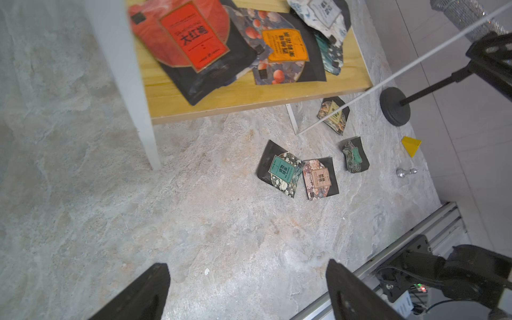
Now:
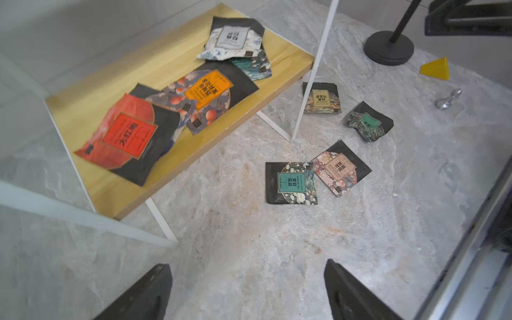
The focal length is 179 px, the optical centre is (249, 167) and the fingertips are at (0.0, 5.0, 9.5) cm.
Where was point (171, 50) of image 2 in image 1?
out of view
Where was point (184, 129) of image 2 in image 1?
[249, 72]
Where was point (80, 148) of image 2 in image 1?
[126, 6]
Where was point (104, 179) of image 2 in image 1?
[149, 68]
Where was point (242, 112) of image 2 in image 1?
[304, 93]
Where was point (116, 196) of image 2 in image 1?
[159, 98]
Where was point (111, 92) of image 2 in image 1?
out of view
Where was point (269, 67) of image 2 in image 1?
[340, 66]
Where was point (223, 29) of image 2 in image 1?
out of view
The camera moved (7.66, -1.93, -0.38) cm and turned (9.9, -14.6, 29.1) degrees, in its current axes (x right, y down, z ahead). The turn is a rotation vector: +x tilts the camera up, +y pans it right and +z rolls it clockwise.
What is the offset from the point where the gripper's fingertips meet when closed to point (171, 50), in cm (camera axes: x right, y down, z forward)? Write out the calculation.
Match in image 1: out of view, so can't triangulate
Depth by eye ~ 23.8 cm
Right of the camera ~ -10.3 cm
Down from the camera ~ -14.7 cm
From the fingertips = (right, down, depth) - fingertips = (-10.3, -14.7, 23.8) - (0.0, 5.0, 9.5) = (-10.3, -19.7, 14.3) cm
Between the fingers? no
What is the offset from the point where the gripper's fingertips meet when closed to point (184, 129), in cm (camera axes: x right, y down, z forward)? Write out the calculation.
Match in image 1: (249, 72)
Lens distortion: small
Corrected for the turn = (249, 72) rotated by (-9.9, 14.6, -29.1) degrees = (256, 108)
Parallax in x = 256 - 184 = 72 px
Pixels from centre = 256 - 249 = 7 px
Depth = (focal length * move right - pixels from centre * move ahead) / parallax = (179 * 7.66 - 7 * (-0.38)) / 72 = (1371.14 - (-2.66)) / 72 = 1373.8 / 72 = 19.1 cm
Right of the camera ~ -6.9 cm
Down from the camera ~ -3.8 cm
From the fingertips = (right, down, depth) - fingertips = (-6.9, -3.8, 19.1) - (0.0, 5.0, 9.5) = (-6.9, -8.8, 9.6) cm
Between the fingers? no
